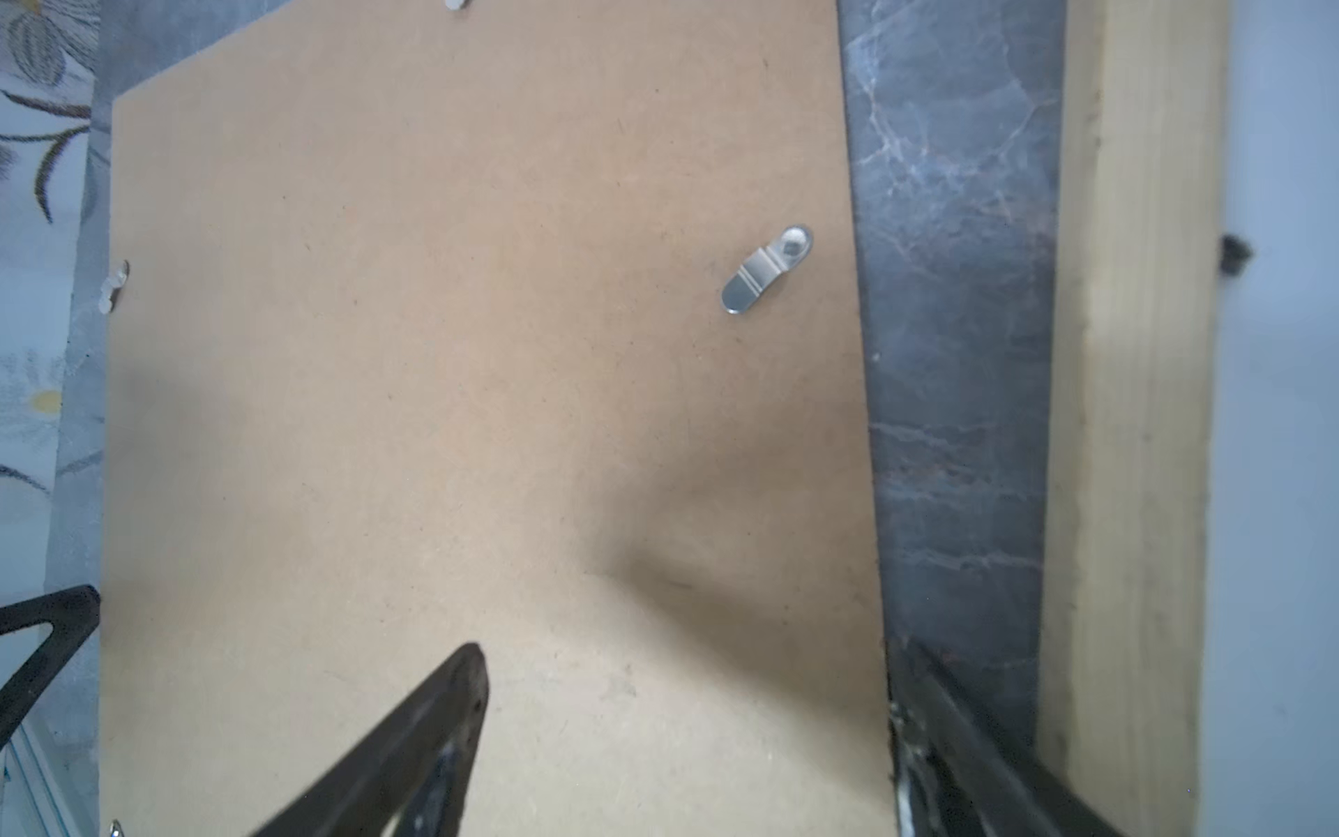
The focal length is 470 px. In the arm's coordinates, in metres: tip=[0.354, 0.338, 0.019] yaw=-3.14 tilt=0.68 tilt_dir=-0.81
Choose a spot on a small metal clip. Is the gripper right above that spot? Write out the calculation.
Small metal clip: pixel (783, 254)
Going straight down, the gripper lands at: (704, 646)
Error right in the image ≈ 0.018 m
Error up in the image ≈ 0.079 m
Image right, in the arm's axes = (cos(yaw), sin(yaw)) = (cos(-3.14), sin(-3.14)) = (-1.000, -0.002)
Image up, in the arm's axes = (-sin(yaw), cos(yaw)) = (0.002, -1.000)
Move = error right × image right + error up × image up = 0.018 × (-1.000, -0.002) + 0.079 × (0.002, -1.000) = (-0.018, -0.079) m
Goal = tip + move = (0.354, 0.338) + (-0.018, -0.079) = (0.336, 0.259) m
Distance to move = √((-0.018)² + (-0.079)²) = 0.081 m
Lined up (within 0.02 m)? 0.081 ≥ 0.02, so no
